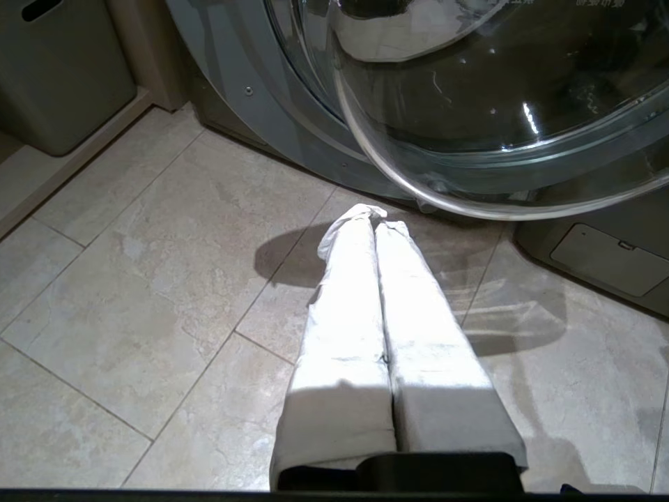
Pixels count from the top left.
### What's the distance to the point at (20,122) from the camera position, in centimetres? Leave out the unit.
83.4

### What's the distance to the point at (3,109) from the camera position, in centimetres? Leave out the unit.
82.8

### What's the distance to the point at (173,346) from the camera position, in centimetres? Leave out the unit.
75.1

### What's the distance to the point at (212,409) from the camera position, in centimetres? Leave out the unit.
70.0

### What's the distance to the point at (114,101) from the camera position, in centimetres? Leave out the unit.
95.2

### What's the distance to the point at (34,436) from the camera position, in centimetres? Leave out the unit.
67.5

